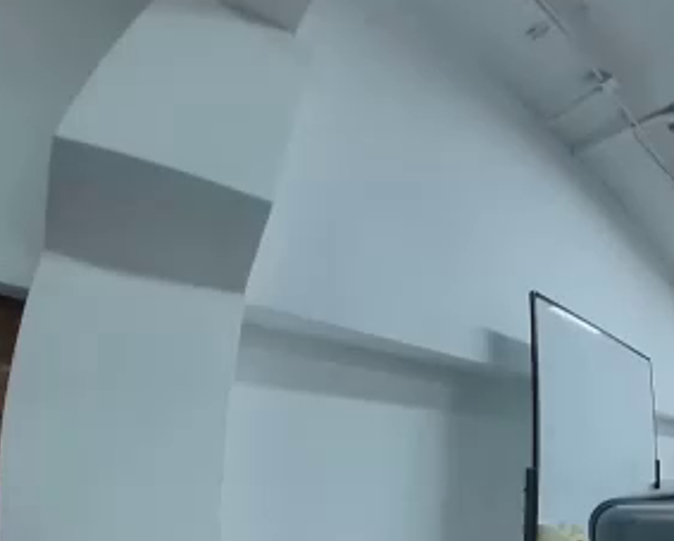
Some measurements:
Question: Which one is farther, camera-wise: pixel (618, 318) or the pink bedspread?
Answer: no pink bedspread in view

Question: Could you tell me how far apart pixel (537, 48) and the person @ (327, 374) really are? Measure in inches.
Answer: not in view

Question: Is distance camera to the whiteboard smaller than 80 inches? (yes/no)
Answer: yes

